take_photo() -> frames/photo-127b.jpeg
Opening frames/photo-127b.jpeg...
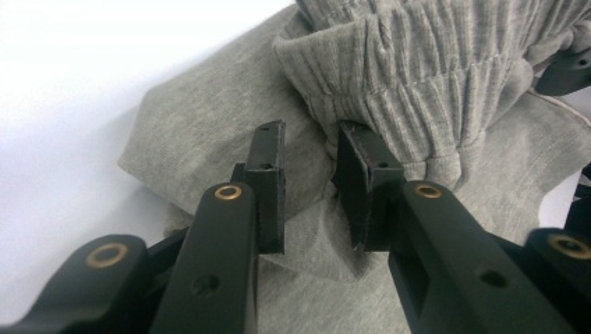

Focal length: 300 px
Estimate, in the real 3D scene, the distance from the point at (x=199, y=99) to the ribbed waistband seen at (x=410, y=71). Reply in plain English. Straight-line distance, the point at (x=199, y=99) to the ribbed waistband seen at (x=410, y=71): 0.078m.
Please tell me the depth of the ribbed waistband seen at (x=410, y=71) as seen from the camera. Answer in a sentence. The z-distance from the camera to the ribbed waistband seen at (x=410, y=71) is 0.112m.
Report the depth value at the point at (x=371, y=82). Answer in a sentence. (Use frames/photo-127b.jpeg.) The depth of the point at (x=371, y=82) is 0.109m.
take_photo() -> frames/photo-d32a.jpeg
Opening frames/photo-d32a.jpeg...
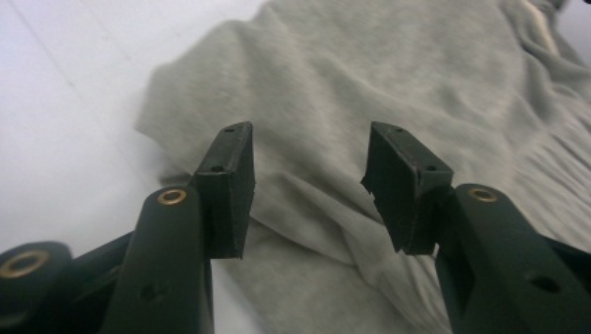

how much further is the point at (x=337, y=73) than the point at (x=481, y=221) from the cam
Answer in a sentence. Compared with the point at (x=481, y=221), the point at (x=337, y=73) is farther from the lens by 0.075m.
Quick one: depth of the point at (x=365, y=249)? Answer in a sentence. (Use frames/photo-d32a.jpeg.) The point at (x=365, y=249) sits 0.113m from the camera.
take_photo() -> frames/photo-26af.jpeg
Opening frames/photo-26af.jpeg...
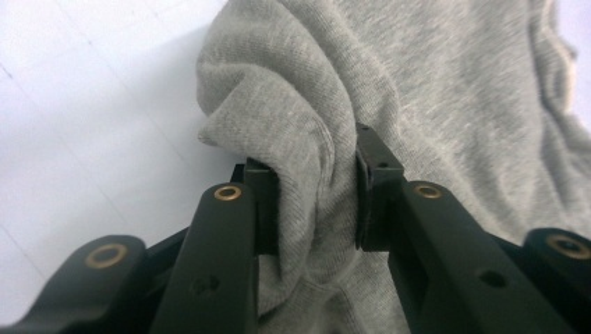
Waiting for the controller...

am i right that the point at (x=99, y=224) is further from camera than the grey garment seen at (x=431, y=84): no
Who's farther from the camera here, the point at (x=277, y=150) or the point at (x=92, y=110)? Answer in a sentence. As for the point at (x=277, y=150) and the point at (x=92, y=110), the farther away is the point at (x=92, y=110).
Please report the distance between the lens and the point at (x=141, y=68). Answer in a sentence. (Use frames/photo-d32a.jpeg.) The camera sees the point at (x=141, y=68) at a depth of 0.160m.
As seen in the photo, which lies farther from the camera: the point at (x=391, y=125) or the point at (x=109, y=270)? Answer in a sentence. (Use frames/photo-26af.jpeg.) Comparing the point at (x=391, y=125) with the point at (x=109, y=270), the object at greater depth is the point at (x=391, y=125).
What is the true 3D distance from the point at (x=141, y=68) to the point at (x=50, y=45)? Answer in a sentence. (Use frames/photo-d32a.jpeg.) Between the point at (x=141, y=68) and the point at (x=50, y=45), the distance is 0.047m.
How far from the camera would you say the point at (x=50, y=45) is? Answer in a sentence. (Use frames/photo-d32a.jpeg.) The picture puts the point at (x=50, y=45) at a depth of 0.156m.
